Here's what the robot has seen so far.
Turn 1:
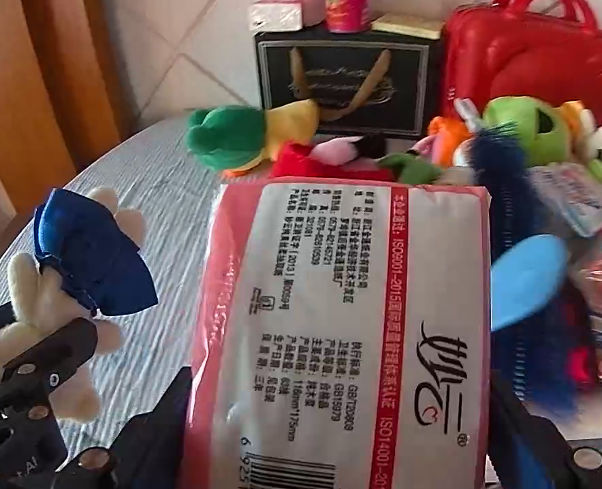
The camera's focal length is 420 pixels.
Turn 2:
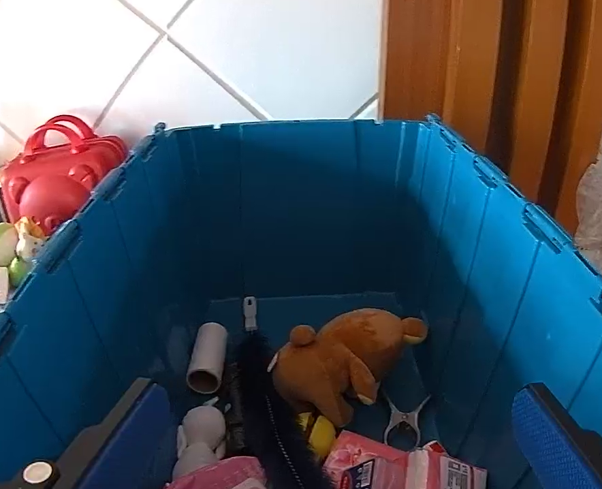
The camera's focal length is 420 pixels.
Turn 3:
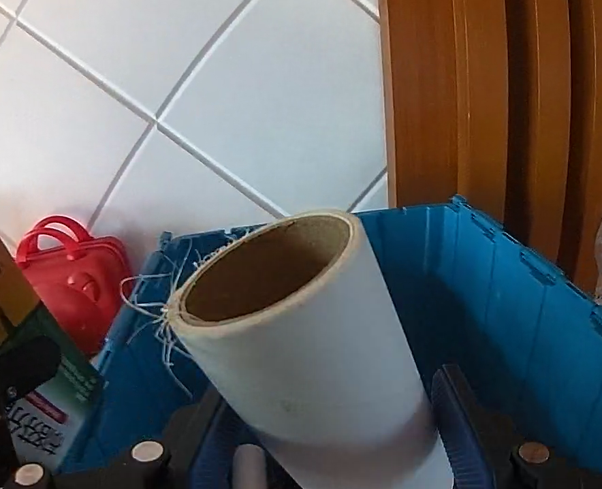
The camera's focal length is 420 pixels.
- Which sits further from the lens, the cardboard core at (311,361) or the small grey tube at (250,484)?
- The small grey tube, it's more distant.
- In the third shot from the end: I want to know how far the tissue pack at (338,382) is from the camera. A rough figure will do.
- It's about 4 inches away.
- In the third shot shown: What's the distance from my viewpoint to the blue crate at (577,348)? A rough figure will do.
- It's about 11 inches away.
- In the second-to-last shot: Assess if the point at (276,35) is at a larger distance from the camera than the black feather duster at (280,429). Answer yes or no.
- Yes
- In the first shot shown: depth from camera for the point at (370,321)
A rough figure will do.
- 4 inches or so.
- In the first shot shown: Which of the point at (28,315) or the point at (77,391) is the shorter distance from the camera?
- The point at (77,391) is nearer the lens.
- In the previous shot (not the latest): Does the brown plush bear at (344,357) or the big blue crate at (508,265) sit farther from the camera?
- The brown plush bear is further.
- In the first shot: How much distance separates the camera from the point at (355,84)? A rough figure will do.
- I'd say 25 inches.
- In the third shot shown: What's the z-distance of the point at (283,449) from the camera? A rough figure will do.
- Roughly 4 inches from the viewpoint.
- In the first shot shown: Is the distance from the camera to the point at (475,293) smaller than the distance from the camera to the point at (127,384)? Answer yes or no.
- Yes
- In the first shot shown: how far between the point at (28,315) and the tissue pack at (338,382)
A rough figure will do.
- roughly 6 inches
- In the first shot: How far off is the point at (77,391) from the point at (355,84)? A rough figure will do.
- My estimate is 24 inches.
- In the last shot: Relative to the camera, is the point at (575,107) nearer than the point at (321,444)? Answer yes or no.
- No
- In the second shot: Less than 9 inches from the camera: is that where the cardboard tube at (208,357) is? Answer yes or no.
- No
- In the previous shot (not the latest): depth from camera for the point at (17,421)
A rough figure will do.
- About 7 inches from the camera.
